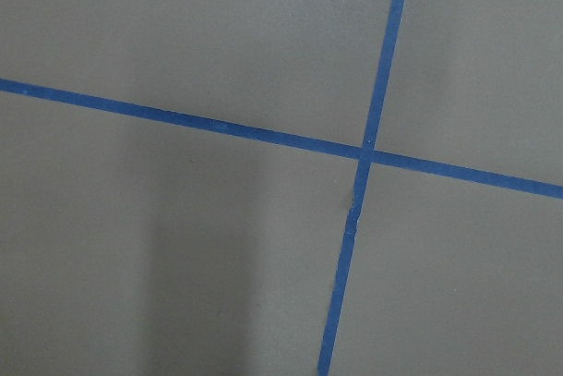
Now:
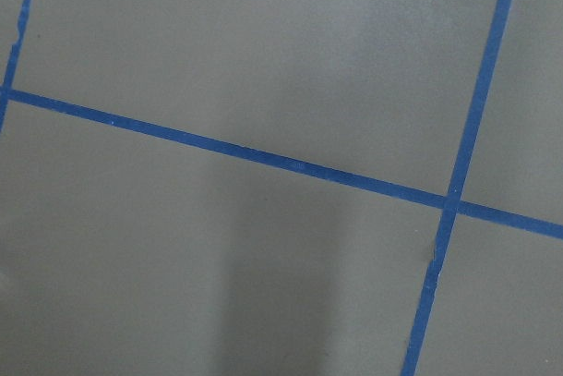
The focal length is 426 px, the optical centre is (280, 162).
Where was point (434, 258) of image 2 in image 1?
[352, 205]
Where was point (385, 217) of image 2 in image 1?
[306, 171]
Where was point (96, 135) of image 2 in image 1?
[9, 106]
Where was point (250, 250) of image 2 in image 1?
[178, 212]
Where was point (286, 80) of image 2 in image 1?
[204, 42]
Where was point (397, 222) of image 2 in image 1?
[317, 174]
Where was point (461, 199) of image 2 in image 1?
[375, 149]
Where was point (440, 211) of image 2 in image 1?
[356, 161]
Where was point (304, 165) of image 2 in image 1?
[226, 126]
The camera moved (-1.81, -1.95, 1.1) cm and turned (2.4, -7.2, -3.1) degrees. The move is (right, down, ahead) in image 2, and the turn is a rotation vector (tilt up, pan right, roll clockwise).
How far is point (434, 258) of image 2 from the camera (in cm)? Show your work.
Match in image 1: (352, 205)
Lens distortion: small
Corrected for the turn = (352, 205) rotated by (-2.4, 7.2, 3.1) degrees = (406, 230)
Parallax in x = 406 - 434 = -28 px
Pixels from centre = 406 - 280 = 126 px
Depth = (focal length * move right - pixels from centre * move ahead) / parallax = (426 * (-1.81) - 126 * 1.1) / (-28) = (-771.06 - 138.6) / (-28) = -909.66 / (-28) = 32.5 cm
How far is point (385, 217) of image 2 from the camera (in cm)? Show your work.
Match in image 1: (306, 171)
Lens distortion: small
Corrected for the turn = (306, 171) rotated by (-2.4, 7.2, 3.1) degrees = (359, 192)
Parallax in x = 359 - 385 = -26 px
Pixels from centre = 359 - 280 = 79 px
Depth = (focal length * move right - pixels from centre * move ahead) / parallax = (426 * (-1.81) - 79 * 1.1) / (-26) = (-771.06 - 86.9) / (-26) = -857.96 / (-26) = 33.0 cm
